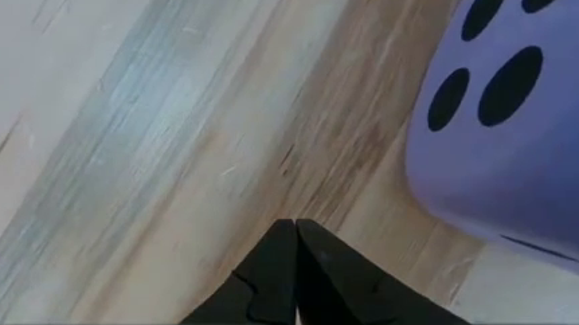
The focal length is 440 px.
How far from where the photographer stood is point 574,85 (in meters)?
0.074

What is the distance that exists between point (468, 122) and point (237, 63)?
0.069 meters

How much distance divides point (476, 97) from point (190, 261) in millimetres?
90

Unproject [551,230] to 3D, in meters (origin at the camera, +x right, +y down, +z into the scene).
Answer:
(0.047, 0.012, 0.081)

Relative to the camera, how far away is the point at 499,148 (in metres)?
0.085

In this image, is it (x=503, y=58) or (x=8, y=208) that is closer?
(x=503, y=58)

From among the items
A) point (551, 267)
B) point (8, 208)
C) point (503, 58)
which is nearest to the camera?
point (503, 58)

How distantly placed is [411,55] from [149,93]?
0.083 metres

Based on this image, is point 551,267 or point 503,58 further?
point 551,267

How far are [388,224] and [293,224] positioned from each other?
48mm

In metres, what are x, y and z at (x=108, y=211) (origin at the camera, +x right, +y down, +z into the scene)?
(-0.055, 0.015, 0.128)

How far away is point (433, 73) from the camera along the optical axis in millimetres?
134

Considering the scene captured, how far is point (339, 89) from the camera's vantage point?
0.138 metres

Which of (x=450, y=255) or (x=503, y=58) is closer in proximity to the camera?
(x=503, y=58)

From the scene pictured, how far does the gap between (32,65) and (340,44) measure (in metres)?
0.094

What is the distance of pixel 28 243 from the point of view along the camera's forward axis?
125 millimetres

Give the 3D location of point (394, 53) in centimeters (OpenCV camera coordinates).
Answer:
(3.3, -3.5, 14.1)

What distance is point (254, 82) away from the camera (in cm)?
13.5

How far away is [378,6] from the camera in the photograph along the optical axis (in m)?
0.140

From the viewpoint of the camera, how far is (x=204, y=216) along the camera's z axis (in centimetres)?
13.2

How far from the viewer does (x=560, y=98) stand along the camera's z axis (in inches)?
2.99

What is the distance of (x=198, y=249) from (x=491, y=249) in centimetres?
9.4

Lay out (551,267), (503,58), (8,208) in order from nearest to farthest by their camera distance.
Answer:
1. (503,58)
2. (8,208)
3. (551,267)
